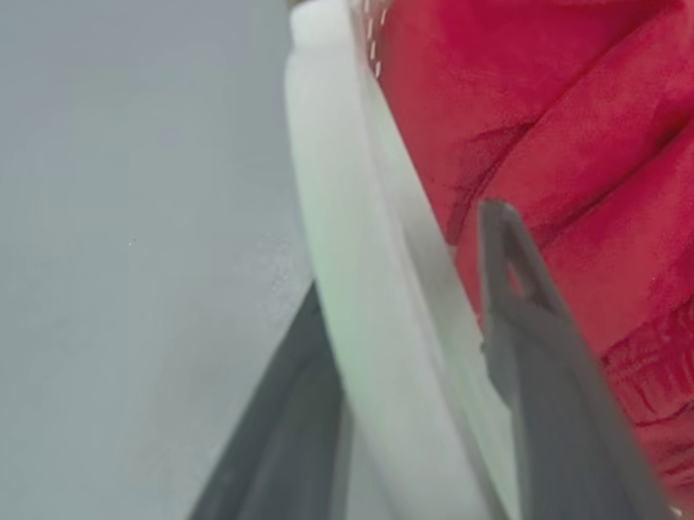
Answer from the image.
Please give distance of the point at (155, 55) from the point at (185, 445). Report lengths in meters. Leave out the unit.
0.158
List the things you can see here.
There is red fabric, a pale white-green edge of a container, dark gripper fingers and a plain grey surface.
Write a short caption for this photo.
Gripper at the rim beside red fabric
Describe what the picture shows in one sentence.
A close-up from a gripper camera shows two dark grey fingers on either side of a pale, blurry rim, with crumpled red fabric on the right and a smooth grey surface on the left.
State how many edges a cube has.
A cube has 12 edges.
What's the as-the-crow-flies distance from the point at (38, 143) to the red garment at (693, 163)? Report lengths in meters. Leave out the unit.
0.245
